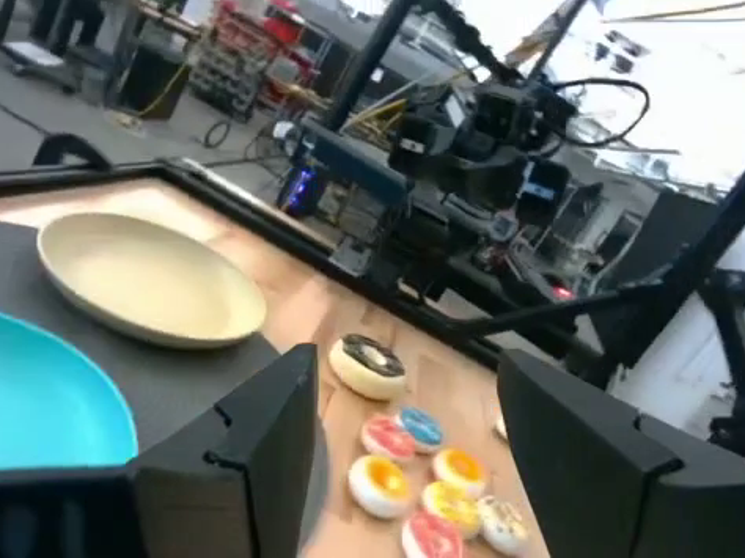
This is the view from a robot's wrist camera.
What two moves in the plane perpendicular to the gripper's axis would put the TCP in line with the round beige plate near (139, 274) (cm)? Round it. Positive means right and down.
[-22, 10]
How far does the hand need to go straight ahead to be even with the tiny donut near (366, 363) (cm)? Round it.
33
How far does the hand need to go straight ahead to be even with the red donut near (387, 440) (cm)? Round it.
25
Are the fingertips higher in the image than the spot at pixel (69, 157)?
no
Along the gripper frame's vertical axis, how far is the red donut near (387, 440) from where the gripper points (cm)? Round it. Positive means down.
21
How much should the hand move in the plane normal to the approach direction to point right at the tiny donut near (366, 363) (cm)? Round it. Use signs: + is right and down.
[-1, 19]
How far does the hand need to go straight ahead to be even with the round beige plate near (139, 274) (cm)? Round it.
33
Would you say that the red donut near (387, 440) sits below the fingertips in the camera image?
yes
